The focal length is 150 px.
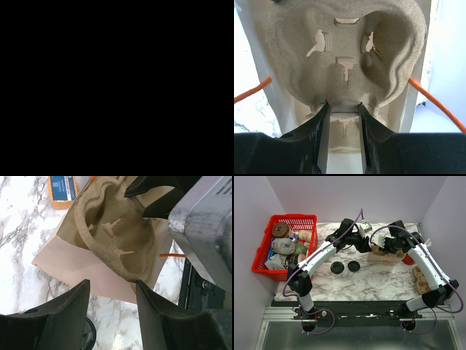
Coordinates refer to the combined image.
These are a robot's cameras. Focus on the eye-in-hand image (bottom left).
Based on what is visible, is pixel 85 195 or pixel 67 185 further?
pixel 67 185

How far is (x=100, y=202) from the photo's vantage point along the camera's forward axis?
5.76 inches

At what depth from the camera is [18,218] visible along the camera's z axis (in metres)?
0.396

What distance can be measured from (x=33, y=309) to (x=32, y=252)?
13.78 inches

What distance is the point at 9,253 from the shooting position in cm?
36.8

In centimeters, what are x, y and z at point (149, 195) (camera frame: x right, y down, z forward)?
(4.7, -9.4, 20.8)

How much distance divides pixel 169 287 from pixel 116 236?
312mm

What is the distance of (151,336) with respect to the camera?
0.076 m

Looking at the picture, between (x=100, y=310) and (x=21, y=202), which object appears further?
(x=21, y=202)

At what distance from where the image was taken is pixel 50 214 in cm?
41.9

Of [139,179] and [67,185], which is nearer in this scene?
[139,179]

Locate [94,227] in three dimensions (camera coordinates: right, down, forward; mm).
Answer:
(-25, -43, 182)

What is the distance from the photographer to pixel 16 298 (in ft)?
1.133

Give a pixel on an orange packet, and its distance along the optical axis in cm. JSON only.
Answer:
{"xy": [62, 188], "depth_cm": 41.1}

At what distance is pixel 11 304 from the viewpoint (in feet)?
1.116

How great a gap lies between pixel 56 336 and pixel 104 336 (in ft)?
1.091

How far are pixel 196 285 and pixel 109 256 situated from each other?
0.433 metres

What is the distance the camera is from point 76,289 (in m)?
0.114
